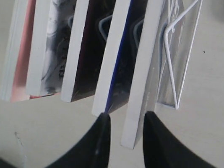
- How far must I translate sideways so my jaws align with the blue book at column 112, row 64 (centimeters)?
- The lateral shift required before the jaws line up with the blue book at column 112, row 64 is 1.1 centimeters to the left.
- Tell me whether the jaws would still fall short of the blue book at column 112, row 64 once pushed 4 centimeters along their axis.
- Yes.
